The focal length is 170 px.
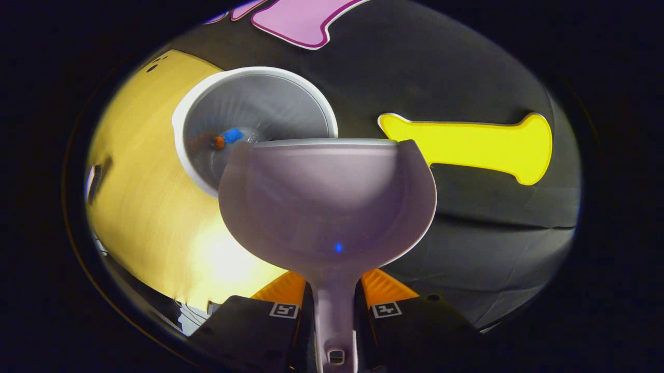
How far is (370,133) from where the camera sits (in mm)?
283

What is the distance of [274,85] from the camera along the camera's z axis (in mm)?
206

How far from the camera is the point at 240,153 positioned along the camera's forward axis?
0.520 ft

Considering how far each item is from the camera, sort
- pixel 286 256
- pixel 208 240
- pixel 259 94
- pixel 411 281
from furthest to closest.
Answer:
pixel 411 281
pixel 208 240
pixel 259 94
pixel 286 256

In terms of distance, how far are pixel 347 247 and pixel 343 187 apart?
0.235ft

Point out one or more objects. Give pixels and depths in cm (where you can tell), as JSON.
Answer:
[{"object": "dustpan", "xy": [326, 199], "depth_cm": 17.7}, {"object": "orange scrap", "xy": [219, 142]}, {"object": "garbage bin", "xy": [195, 155]}]

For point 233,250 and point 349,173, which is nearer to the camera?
point 349,173

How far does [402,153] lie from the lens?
0.579 ft

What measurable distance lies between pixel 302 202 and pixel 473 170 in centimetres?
29.0

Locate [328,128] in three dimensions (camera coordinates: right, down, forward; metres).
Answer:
(-0.007, -0.116, 0.254)

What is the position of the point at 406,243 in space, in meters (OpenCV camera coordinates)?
(0.064, 0.052, 0.127)

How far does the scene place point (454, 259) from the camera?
0.400 metres

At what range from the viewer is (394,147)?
0.175 meters

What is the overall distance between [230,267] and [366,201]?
392 millimetres

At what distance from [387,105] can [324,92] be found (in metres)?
0.107

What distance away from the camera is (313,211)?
0.176 metres

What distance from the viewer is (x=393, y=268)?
1.773 ft
